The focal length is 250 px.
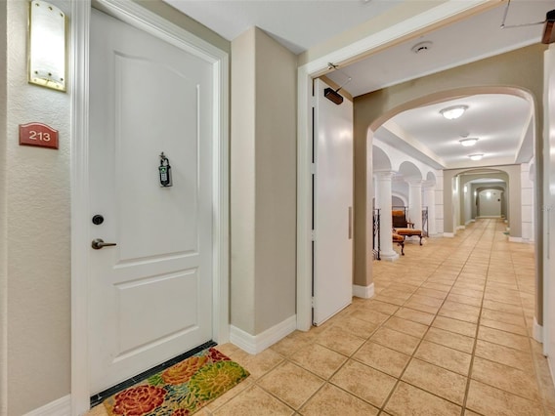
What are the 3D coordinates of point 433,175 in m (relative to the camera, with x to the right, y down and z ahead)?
(5.64, -1.19, 9.31)

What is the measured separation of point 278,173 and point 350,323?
165 centimetres

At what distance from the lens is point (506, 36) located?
2.24 meters

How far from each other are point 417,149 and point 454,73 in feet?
12.3

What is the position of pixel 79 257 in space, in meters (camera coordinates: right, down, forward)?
(-1.12, 0.28, 1.32)

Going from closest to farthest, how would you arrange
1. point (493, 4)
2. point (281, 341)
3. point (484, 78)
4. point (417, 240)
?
point (493, 4) < point (281, 341) < point (484, 78) < point (417, 240)

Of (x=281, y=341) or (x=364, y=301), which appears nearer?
(x=281, y=341)

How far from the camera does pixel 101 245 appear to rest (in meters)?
1.43

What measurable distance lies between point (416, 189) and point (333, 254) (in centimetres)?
719

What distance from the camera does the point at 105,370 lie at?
4.82 ft

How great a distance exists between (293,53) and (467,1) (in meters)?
1.29

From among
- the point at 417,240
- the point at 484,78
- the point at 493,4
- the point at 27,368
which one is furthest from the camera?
the point at 417,240

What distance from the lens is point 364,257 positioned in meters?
3.24

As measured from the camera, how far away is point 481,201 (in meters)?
23.4

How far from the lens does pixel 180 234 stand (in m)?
1.85

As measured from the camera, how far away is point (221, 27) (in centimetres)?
196

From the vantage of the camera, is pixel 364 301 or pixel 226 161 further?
pixel 364 301

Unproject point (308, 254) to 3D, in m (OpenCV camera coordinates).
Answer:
(0.28, 0.44, 2.34)

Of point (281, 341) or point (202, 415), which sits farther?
point (281, 341)

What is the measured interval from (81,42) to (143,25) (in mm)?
455

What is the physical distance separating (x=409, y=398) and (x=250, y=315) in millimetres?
1142

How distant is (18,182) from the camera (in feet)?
3.70

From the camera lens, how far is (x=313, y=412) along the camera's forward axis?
4.58 feet
